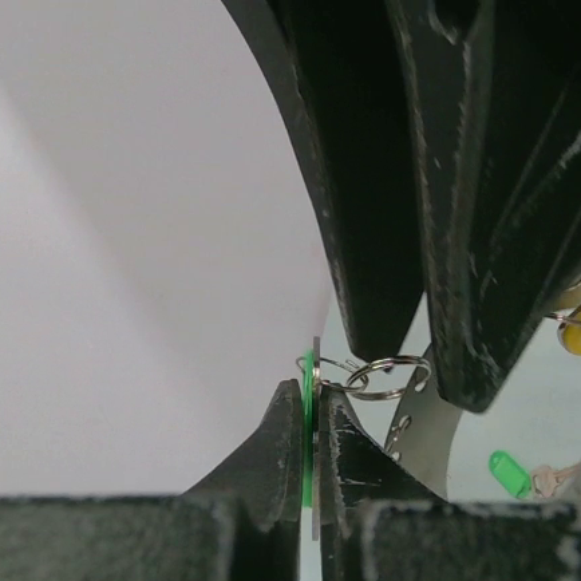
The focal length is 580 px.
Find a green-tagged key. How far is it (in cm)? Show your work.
Location: (512, 475)
Opposite edges: (491, 454), (528, 491)
Apparent size = √((528 - 491)² + (491 - 454)²) = 52 px
True size ≈ 4.3 cm
Distance from the camera = focal length · true size / apparent size = 580 · 4.3 / 52 = 48.0 cm
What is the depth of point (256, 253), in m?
0.76
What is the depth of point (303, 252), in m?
0.80
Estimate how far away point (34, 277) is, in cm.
62.3
